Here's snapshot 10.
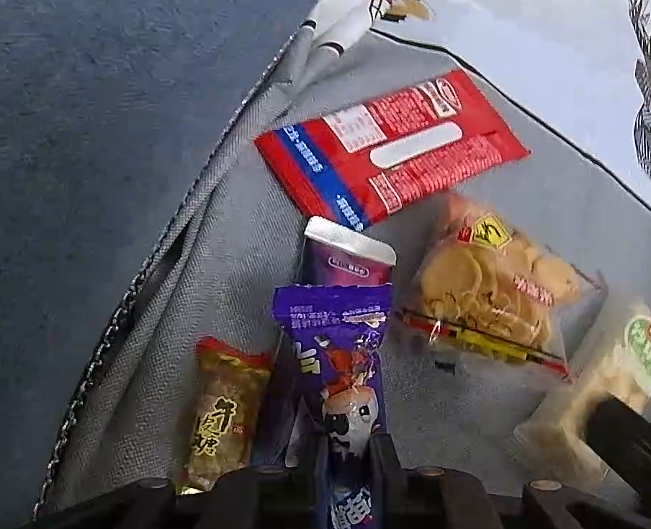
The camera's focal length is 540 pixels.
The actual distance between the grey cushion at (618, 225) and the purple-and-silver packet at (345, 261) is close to nineteen centimetres.
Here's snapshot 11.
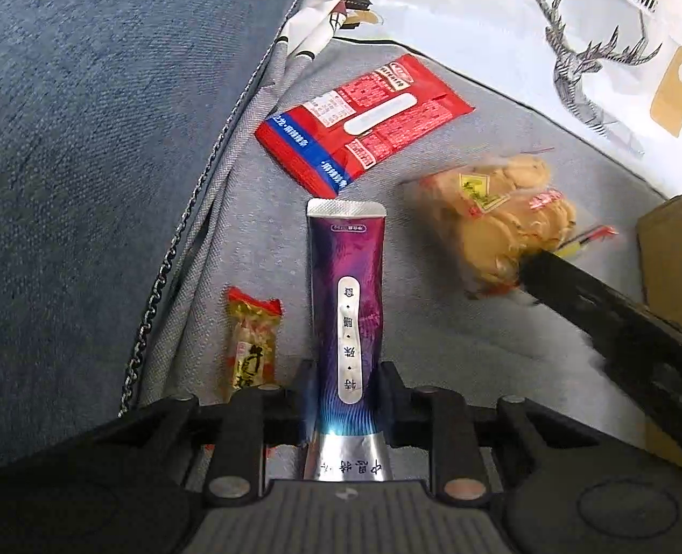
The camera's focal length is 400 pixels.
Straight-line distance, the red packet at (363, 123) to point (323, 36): ten centimetres.
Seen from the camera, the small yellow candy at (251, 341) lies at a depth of sixteen centimetres.
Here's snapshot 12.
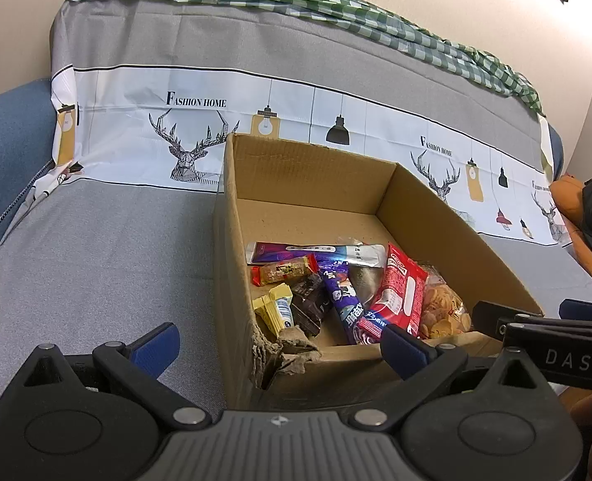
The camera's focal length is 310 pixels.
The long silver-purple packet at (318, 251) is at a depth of thirty-four centimetres.
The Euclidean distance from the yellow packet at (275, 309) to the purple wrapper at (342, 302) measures seven centimetres.
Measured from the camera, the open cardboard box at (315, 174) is forty-six centimetres away.
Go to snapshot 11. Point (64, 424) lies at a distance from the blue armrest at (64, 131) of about seven centimetres.
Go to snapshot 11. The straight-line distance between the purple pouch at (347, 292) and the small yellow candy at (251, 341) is four centimetres.
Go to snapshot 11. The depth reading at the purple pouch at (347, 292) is sixteen centimetres.
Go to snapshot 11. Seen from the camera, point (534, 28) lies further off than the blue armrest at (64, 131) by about twenty-five centimetres.
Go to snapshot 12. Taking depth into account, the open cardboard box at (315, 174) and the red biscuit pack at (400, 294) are twenty-four centimetres apart.
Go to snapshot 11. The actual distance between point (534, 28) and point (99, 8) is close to forty centimetres.
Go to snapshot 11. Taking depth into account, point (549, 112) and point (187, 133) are twenty-nine centimetres apart.
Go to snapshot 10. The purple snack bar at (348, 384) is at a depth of fifteen centimetres.
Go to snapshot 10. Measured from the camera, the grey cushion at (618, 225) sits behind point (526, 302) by eleven centimetres.
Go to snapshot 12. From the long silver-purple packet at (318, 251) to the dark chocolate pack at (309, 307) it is seven centimetres.
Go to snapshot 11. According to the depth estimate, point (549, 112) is twenty-nine centimetres from the camera.
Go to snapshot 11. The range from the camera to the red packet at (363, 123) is twenty-two centimetres.
